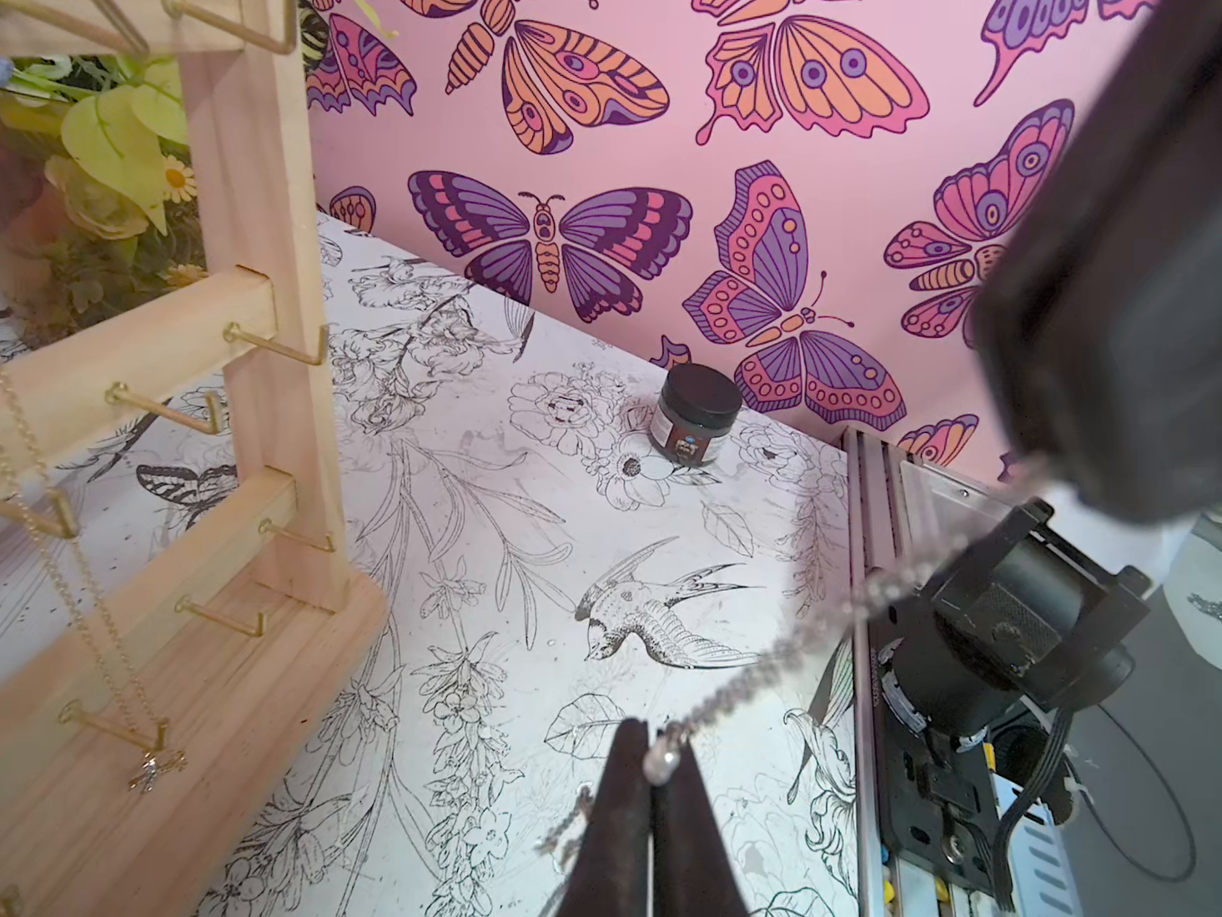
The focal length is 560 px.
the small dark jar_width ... 6.4 centimetres
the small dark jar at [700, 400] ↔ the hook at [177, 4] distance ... 37.6 centimetres
